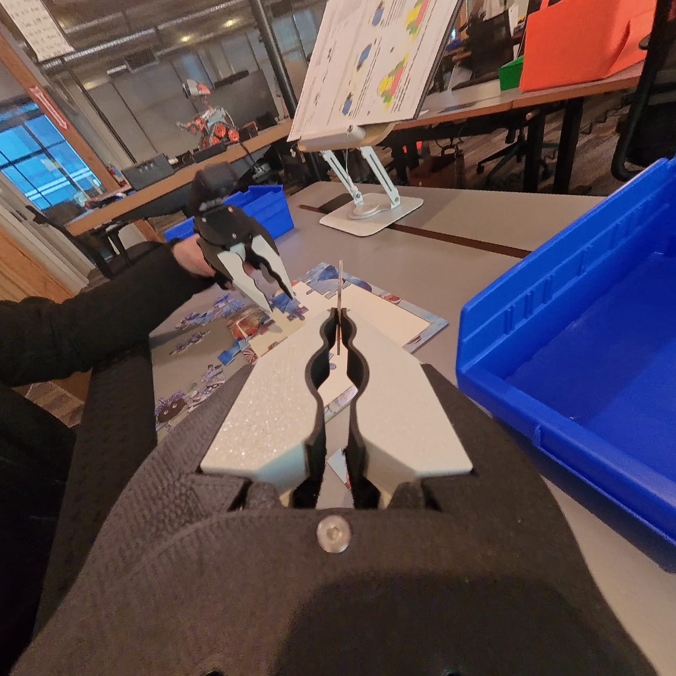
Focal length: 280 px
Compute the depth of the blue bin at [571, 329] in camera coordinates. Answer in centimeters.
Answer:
27.0
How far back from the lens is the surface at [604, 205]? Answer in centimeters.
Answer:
22.6
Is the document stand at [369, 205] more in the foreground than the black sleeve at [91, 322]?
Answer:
no
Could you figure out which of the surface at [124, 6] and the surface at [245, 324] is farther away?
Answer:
surface at [124, 6]
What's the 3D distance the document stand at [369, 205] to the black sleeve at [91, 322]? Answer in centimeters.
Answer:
58.9
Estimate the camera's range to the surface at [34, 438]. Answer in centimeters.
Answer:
36.1
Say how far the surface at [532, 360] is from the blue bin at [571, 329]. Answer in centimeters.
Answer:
5.4
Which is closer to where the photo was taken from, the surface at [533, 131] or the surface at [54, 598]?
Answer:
surface at [54, 598]
